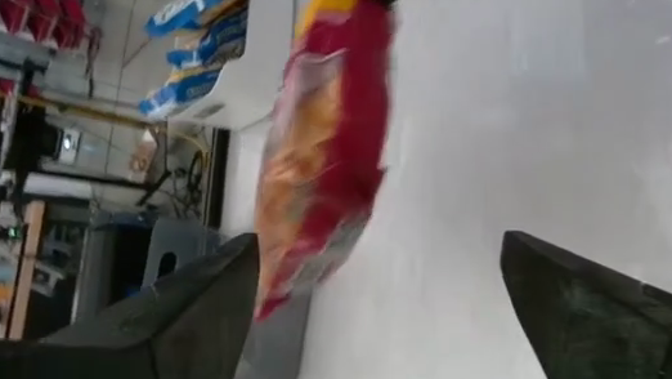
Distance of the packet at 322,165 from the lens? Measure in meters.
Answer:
About 0.127 m.
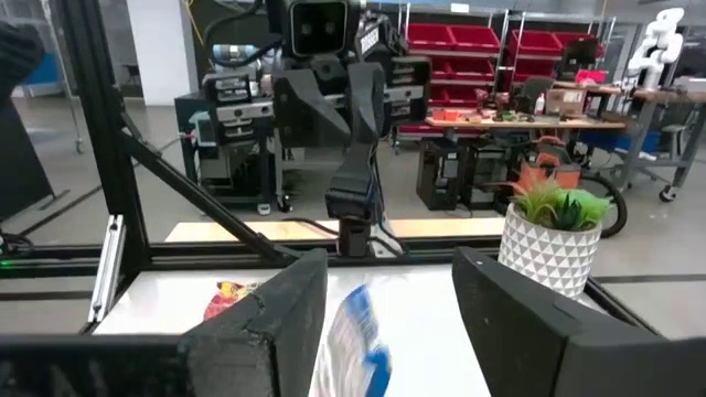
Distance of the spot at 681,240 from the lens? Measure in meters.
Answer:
About 2.540 m.
